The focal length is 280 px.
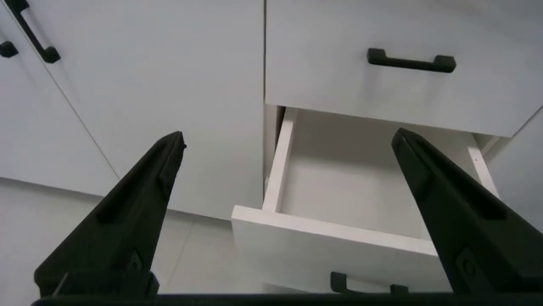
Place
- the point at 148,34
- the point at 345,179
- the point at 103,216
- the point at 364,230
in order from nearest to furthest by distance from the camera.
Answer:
the point at 103,216 → the point at 364,230 → the point at 148,34 → the point at 345,179

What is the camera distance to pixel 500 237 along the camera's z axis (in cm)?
7.4

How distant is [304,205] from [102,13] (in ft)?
1.363

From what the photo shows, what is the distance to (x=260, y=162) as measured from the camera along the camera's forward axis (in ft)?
1.665

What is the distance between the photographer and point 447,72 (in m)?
0.310

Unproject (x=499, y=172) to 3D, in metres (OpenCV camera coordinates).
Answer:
(0.362, 0.025, 0.432)

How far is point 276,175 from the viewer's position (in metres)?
0.374

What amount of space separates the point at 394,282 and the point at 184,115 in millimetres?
388

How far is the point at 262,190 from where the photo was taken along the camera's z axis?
573 millimetres

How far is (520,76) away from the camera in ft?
1.043

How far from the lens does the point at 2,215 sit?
2.721 ft

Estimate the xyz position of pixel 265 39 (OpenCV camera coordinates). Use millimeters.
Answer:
(-6, -146, 344)

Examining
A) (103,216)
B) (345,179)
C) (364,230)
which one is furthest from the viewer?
(345,179)

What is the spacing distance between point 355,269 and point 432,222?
253mm

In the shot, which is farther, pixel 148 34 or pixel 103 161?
pixel 103 161

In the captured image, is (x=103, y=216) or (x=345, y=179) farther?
(x=345, y=179)

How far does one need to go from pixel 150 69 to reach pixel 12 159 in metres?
0.563

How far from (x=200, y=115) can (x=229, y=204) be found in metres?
0.261

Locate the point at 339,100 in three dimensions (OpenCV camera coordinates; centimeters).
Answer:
(9.6, -7.7, 38.3)

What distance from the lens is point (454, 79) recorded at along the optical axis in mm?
333

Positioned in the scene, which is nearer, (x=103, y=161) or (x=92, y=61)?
(x=92, y=61)

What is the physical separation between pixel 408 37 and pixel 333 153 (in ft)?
0.950

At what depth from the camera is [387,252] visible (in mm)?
284
